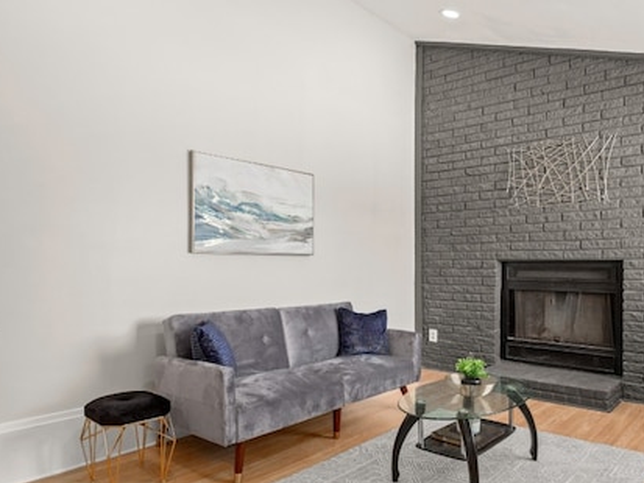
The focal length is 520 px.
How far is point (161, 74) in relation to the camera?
333 cm

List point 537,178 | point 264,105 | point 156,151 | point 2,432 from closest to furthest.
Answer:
point 2,432
point 156,151
point 264,105
point 537,178

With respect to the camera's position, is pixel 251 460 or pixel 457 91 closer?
pixel 251 460

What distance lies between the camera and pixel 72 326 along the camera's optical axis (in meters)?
2.85

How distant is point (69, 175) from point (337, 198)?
7.60 ft

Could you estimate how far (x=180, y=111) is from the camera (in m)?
3.42

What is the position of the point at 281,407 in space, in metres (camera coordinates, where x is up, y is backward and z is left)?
(-0.91, -2.81, 0.22)

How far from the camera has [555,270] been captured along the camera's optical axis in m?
4.71

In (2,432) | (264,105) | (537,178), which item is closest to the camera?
(2,432)

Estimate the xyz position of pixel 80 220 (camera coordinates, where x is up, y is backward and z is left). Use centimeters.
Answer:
(11, -291, 135)

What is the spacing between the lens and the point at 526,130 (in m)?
4.83

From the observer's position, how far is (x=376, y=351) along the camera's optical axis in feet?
13.1

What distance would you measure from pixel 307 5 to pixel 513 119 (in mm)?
2102

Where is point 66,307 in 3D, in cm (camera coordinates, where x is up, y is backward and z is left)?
(-37, -283, 140)

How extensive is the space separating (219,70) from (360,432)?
2626 millimetres

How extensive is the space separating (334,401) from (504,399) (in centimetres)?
100

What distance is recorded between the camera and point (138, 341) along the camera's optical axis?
3.15 metres

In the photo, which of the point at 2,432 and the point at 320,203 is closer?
the point at 2,432

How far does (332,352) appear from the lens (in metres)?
4.00

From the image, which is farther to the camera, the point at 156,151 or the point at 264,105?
the point at 264,105

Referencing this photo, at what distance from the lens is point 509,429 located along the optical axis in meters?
2.92

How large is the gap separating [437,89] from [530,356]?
2.78 m

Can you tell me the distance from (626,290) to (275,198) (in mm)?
2901
